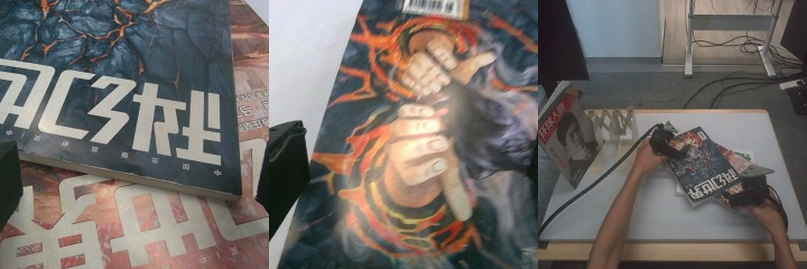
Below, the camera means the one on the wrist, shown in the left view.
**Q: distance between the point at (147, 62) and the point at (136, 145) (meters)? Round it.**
Just about 0.05 meters.

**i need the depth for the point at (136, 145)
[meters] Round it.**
Looks like 0.11 meters.

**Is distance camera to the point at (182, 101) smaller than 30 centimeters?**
yes

